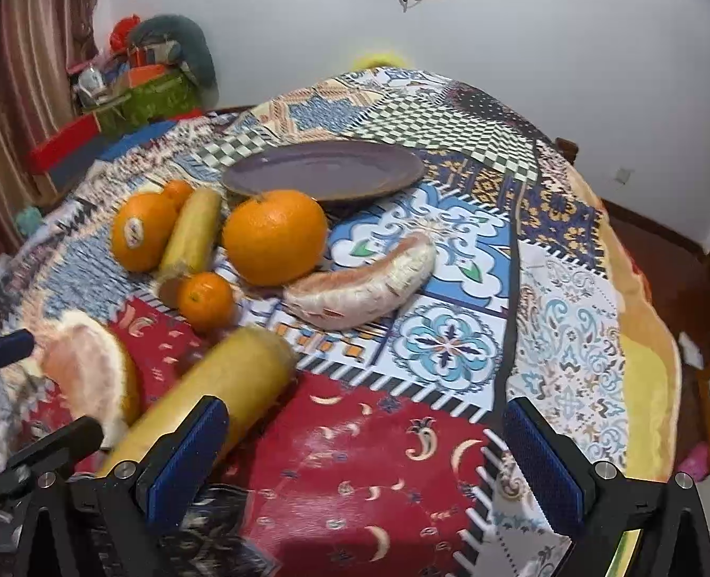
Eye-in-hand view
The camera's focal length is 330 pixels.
camera depth of the spot at pixel (325,206): 0.260 m.
depth of the spot at pixel (480,133): 0.428 m.
larger camera distance the spot at pixel (112,280) or the spot at pixel (347,364): The spot at pixel (112,280).
viewer distance to the spot at pixel (310,504): 0.108 m.
